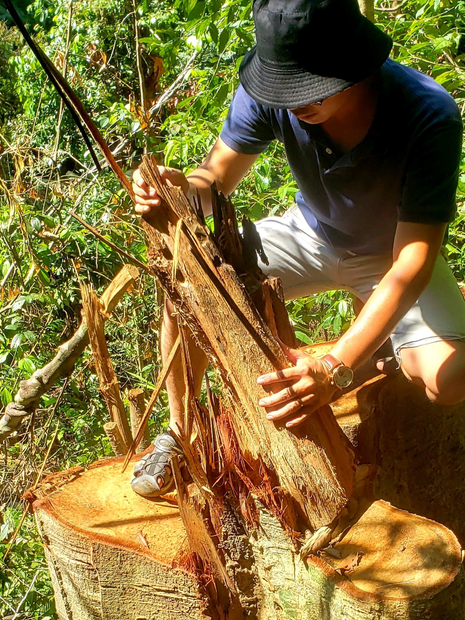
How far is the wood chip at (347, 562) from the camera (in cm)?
130.9
